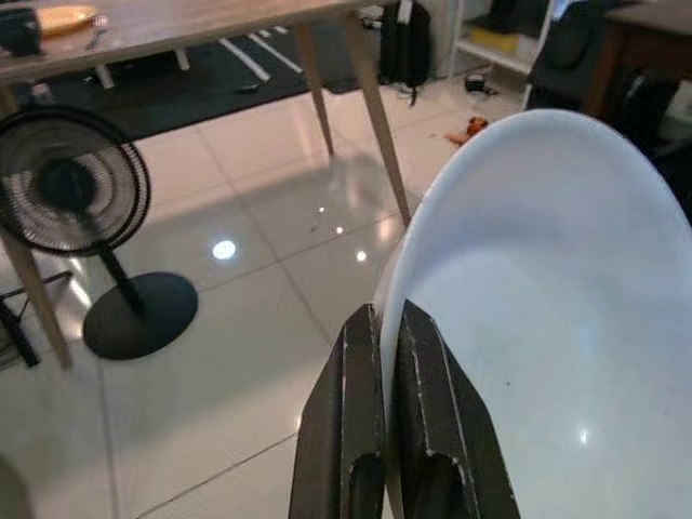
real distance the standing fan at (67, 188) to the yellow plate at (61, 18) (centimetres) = 33.1
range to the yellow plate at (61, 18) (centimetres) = 87.1
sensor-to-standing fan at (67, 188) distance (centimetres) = 89.2
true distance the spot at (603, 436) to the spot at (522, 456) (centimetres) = 2.9
